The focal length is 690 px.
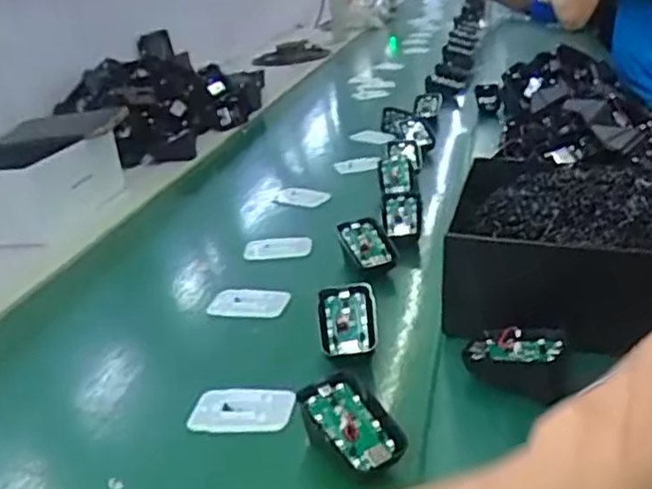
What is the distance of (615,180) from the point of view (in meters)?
0.586

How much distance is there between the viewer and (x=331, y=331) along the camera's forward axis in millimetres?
526

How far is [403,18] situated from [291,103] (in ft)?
3.357

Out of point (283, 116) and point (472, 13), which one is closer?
point (283, 116)

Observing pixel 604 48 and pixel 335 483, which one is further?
pixel 604 48

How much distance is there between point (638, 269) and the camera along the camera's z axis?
18.51 inches

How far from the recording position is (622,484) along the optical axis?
0.669 feet

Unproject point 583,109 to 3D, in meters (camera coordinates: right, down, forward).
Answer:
(0.318, -0.167, 0.834)

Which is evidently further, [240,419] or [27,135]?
[27,135]

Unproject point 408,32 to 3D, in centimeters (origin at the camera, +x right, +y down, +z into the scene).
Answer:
(25.2, -65.2, 210.5)

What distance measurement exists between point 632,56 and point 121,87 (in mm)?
817

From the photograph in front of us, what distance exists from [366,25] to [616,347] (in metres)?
1.919

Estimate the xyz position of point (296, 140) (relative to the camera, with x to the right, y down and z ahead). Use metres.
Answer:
(-0.056, -0.199, 1.329)

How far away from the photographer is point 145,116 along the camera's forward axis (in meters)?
1.064

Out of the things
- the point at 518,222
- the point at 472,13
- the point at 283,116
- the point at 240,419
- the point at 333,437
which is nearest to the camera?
the point at 333,437

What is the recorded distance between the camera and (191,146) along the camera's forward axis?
3.350 feet

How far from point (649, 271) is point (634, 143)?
14.22 inches

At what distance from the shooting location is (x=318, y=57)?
1738 mm

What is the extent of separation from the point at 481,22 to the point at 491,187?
5.507 ft

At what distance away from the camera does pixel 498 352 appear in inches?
18.30

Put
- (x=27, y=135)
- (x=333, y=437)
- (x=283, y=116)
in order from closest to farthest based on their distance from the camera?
(x=333, y=437) → (x=27, y=135) → (x=283, y=116)

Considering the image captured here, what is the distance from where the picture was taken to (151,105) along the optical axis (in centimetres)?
112.2

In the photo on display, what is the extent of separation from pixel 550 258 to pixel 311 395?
19.3 cm
